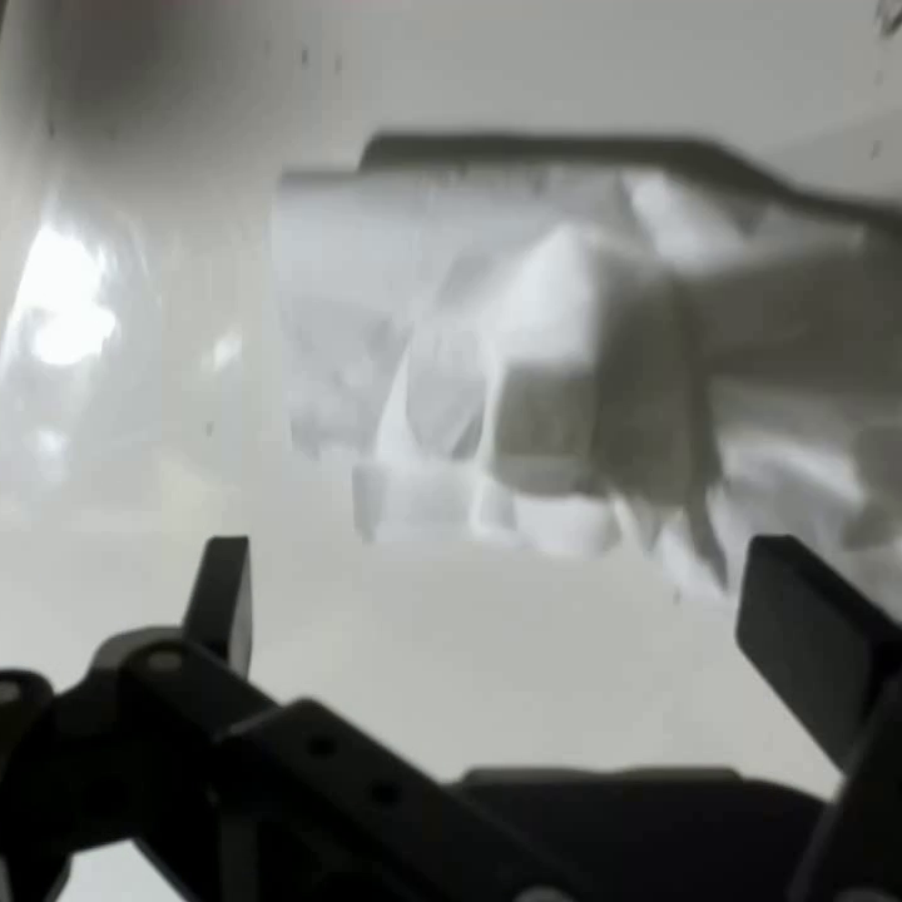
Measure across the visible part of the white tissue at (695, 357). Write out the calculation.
True size ~ 8.2 cm
Opposite edges: (660, 563), (725, 192)
Size in pixels = sqrt((725 - 660)**2 + (563 - 192)**2) = 377 px
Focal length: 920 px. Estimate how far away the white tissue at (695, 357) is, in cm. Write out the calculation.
Depth = focal length * true size / size in pixels = 920 * 8.2 / 377 = 20.0 cm
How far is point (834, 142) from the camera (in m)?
0.168
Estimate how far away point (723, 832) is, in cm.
8.8
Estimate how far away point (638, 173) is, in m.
0.179
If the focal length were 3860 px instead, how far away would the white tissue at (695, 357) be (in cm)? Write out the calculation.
Depth = focal length * true size / size in pixels = 3860 * 8.2 / 377 = 84.0 cm
